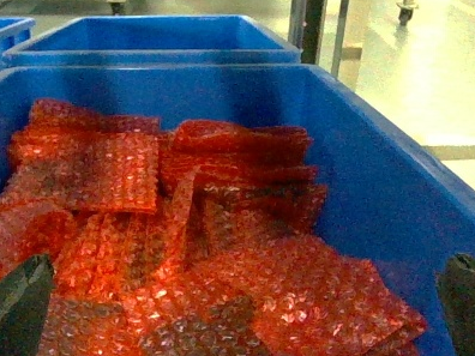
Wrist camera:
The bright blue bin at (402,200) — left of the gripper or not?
no
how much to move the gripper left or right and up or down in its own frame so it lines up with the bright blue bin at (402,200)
right: 11.2 cm, then down: 9.8 cm
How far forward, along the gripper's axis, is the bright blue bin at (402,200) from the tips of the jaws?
roughly 16.6 cm
